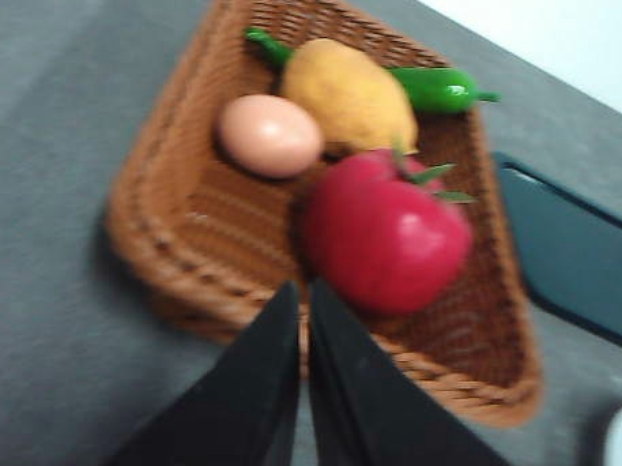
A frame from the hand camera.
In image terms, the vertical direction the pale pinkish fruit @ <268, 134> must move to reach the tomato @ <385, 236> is down.
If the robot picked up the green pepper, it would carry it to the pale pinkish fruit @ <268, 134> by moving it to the left in the frame.
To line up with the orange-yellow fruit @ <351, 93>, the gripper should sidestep right.
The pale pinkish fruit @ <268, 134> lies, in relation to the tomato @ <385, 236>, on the left side of it in the image.
